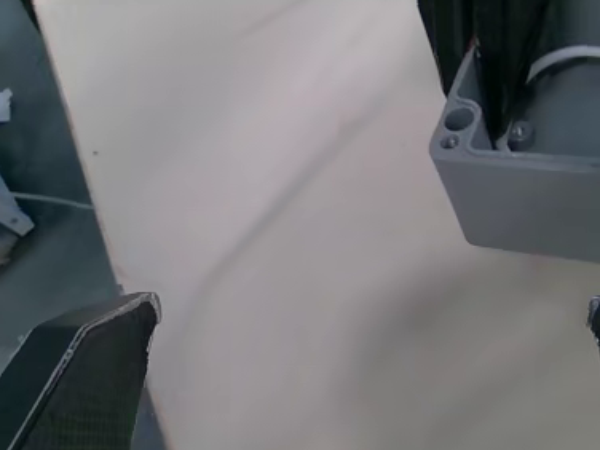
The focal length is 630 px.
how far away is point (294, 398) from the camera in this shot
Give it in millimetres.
Roughly 202 millimetres from the viewpoint.
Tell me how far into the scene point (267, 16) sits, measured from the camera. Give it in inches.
Approximately 12.4 inches.
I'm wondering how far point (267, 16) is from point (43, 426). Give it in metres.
Looks like 0.280 metres.
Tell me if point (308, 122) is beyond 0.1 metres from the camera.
yes
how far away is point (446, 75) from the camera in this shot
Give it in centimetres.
Point (446, 75) sits about 17.6 centimetres away.
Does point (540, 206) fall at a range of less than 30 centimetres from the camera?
yes
